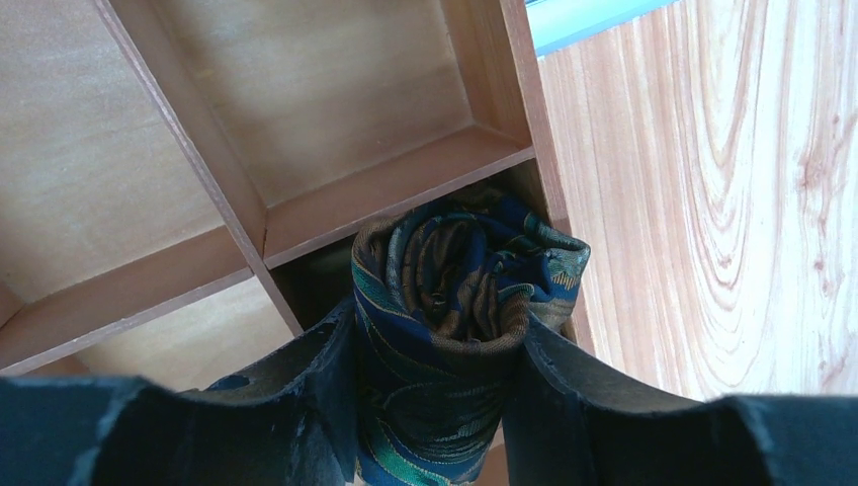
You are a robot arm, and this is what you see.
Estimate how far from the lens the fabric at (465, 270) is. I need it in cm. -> 12.2 centimetres
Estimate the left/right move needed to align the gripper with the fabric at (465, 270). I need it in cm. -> 1.0 centimetres to the right
